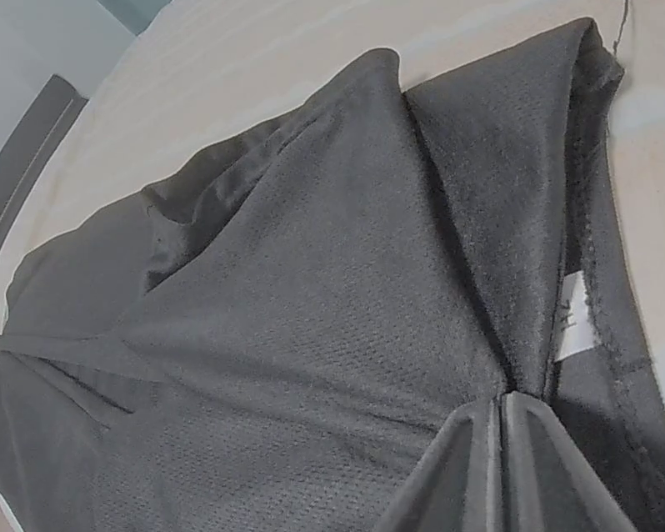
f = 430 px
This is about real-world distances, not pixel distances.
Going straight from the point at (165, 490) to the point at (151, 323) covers 3.0 inches.
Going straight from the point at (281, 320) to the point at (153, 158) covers 10.9 inches.
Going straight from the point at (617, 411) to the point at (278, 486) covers 3.5 inches.
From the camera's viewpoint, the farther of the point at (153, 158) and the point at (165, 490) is the point at (153, 158).
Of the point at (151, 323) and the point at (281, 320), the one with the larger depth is the point at (151, 323).
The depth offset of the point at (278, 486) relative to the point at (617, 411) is 1.7 inches.
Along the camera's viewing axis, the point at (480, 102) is 4.8 inches out.
